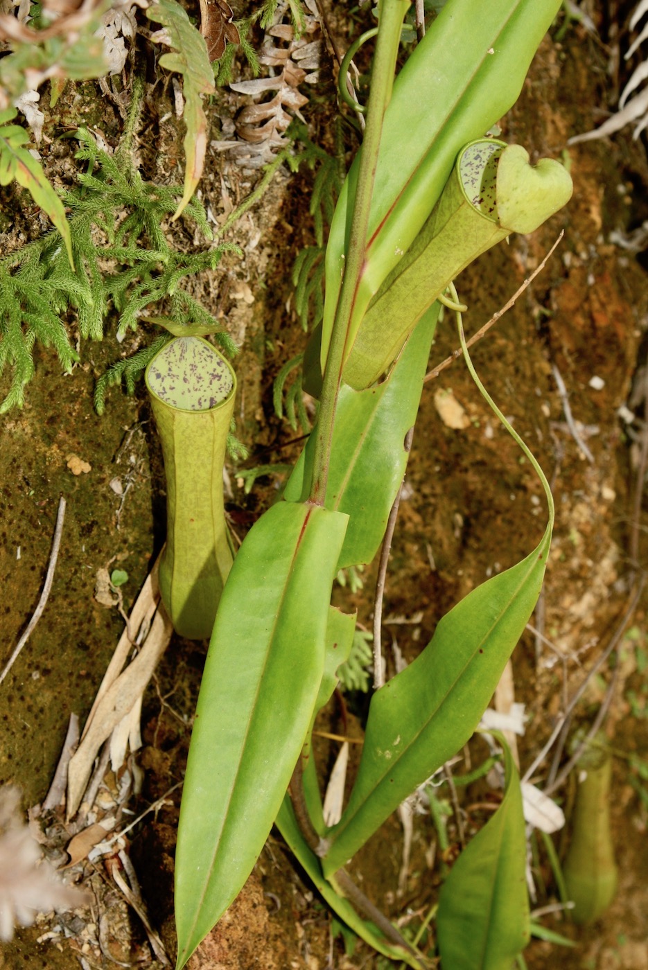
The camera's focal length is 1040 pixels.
How long is the thin stick located at (381, 582) from one end to the other? Tell me briefly.

Along its longest axis, the thin stick located at (381, 582) measures 12.5 centimeters.

Any idea how wide the lance-shaped leaf located at (436, 700) is? Tell me briefly.

The lance-shaped leaf located at (436, 700) is roughly 3.9 centimeters across.

how long the lance-shaped leaf located at (436, 700) in real life
Tell me briefly.

Judging from the image, the lance-shaped leaf located at (436, 700) is about 17.7 centimeters long.

So how long's the dry grass blade located at (121, 688)? Tell me briefly.

Tip to tip, the dry grass blade located at (121, 688) measures about 12.7 centimeters.

need width of the thin stick located at (381, 582)
Tell me briefly.

Edge to edge, the thin stick located at (381, 582) spans 0.4 centimeters.

